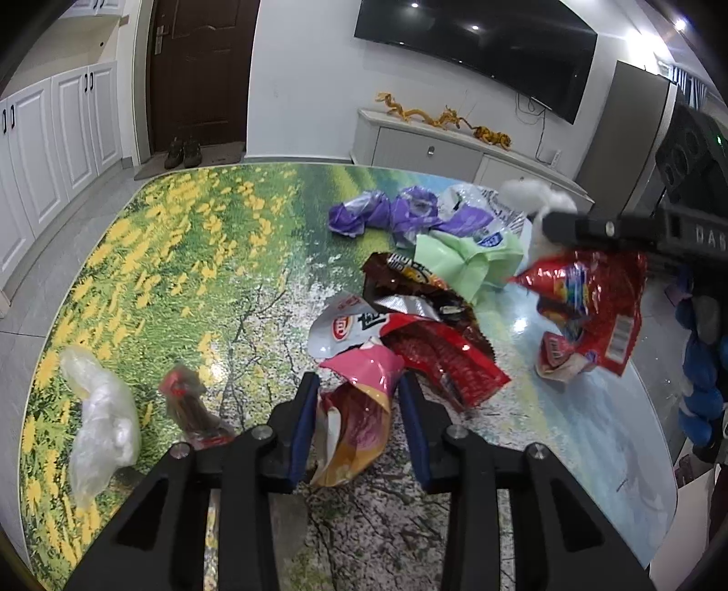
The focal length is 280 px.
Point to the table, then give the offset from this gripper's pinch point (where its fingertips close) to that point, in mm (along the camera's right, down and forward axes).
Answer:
(182, 255), offset (-152, -79, 72)

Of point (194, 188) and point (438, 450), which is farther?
point (194, 188)

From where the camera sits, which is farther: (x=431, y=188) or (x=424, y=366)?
(x=431, y=188)

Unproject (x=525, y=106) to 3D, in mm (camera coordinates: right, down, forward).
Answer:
(1068, -1294, 1219)

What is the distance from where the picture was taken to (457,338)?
141 mm

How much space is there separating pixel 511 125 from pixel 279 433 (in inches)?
79.19

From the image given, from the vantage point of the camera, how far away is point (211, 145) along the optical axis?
1.658 m

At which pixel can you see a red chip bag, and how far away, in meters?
[446,364], 0.150 meters

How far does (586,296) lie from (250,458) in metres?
0.160

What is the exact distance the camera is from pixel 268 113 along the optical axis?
118.0 cm

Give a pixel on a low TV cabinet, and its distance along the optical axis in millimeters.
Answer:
[437,150], 1192 millimeters

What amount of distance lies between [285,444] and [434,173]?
1.475 m

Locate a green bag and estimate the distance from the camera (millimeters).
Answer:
(469, 259), 207 millimeters

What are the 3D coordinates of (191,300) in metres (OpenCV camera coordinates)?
(-0.120, -0.004, 0.173)

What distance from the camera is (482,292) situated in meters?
0.231

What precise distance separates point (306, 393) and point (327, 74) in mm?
1556

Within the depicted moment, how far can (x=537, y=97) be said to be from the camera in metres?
1.110

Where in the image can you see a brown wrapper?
(410,277)

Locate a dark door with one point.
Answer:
(200, 73)

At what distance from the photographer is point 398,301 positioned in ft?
0.545

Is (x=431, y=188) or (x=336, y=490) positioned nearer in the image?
(x=336, y=490)

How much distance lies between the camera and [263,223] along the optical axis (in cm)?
24.5

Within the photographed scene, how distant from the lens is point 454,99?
1.209 meters
